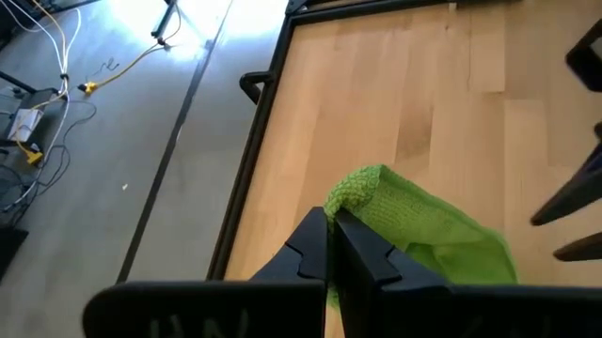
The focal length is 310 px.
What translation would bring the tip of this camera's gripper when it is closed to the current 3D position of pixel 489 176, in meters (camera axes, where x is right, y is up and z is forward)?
(0.236, 0.014, 0.290)

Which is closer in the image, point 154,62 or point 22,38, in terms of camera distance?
point 154,62

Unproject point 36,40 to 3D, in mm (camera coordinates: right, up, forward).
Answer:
(-3106, 1530, 3503)

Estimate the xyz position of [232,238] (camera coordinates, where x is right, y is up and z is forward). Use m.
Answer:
(-0.117, -0.109, 0.504)

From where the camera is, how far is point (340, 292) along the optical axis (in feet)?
0.30

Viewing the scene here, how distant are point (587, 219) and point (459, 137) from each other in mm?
171

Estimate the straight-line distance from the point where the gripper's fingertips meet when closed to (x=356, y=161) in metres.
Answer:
0.38

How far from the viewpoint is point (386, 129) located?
19.05 inches

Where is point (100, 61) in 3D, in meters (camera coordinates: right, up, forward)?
(-1.897, 1.035, 2.809)

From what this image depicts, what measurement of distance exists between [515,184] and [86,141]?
9.245ft

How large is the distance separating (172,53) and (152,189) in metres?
1.21

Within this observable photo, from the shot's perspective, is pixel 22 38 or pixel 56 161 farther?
pixel 22 38

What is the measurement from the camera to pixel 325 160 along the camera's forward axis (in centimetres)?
50.2

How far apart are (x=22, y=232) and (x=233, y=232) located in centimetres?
254.5

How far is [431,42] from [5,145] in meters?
3.48

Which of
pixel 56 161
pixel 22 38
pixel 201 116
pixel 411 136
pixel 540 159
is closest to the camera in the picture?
pixel 540 159

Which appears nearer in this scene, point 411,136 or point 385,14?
point 411,136

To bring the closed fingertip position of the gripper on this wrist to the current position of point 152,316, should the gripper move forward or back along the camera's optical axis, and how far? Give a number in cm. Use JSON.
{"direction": "back", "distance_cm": 7.4}

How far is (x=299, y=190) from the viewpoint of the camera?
1.634ft

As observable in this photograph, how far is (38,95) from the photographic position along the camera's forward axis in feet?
9.01

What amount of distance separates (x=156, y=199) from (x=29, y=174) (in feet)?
4.95

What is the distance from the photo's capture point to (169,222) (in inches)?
67.97

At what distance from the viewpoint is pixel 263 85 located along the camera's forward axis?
615 mm

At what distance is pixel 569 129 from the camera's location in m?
0.39

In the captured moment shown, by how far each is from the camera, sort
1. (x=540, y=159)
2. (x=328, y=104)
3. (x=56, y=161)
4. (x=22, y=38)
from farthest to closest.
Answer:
(x=22, y=38) → (x=56, y=161) → (x=328, y=104) → (x=540, y=159)

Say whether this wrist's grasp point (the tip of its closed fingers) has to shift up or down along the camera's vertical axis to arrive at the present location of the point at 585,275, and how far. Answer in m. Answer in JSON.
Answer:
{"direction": "down", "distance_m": 0.092}

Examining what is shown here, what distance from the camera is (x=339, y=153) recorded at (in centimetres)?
49.8
